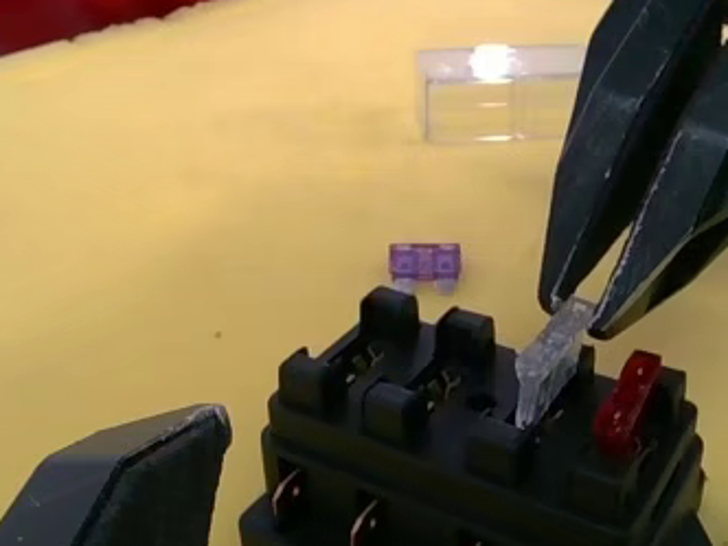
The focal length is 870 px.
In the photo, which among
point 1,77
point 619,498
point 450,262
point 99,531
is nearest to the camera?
point 99,531

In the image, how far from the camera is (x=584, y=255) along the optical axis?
126mm

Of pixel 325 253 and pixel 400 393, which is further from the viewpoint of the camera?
pixel 325 253

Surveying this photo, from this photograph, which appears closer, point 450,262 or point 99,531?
point 99,531

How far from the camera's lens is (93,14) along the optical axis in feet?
1.555

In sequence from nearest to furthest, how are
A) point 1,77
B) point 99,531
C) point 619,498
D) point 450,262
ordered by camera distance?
point 99,531, point 619,498, point 450,262, point 1,77

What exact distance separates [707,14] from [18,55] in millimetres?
394

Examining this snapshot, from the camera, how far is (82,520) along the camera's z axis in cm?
6.8

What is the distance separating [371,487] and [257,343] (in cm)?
8.3

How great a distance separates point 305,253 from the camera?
247 mm

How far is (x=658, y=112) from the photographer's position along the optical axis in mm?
125

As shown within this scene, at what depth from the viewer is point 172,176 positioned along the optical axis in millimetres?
300

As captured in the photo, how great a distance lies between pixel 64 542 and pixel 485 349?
8.6 cm

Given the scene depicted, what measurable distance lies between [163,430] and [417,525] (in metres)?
0.055

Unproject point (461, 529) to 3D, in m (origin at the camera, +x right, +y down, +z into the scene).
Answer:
(0.014, 0.038, 0.124)

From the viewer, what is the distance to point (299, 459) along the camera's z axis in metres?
0.138

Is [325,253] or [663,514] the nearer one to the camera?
[663,514]

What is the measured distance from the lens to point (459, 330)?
139 mm

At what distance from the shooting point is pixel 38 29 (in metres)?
0.467

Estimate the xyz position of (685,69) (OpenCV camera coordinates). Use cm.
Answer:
(4.7, -3.0, 12.6)

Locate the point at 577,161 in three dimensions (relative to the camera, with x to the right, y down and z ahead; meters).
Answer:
(0.031, -0.016, 0.127)

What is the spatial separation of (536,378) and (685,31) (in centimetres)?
5.4

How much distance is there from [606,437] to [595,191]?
3.5cm
